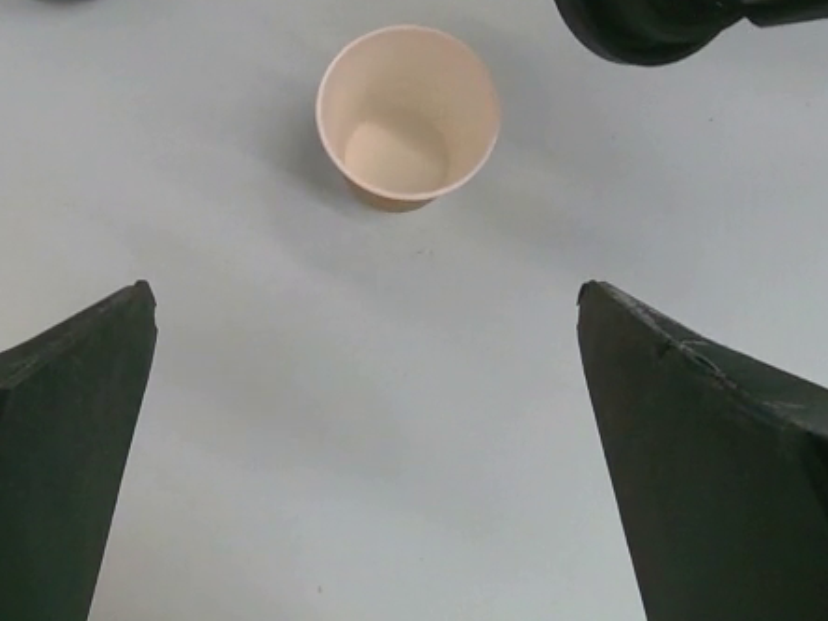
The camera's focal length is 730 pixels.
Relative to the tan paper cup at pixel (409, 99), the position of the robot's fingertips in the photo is lower.
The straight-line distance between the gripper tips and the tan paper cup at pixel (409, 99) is 29.5 cm.
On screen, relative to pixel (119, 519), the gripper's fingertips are higher.
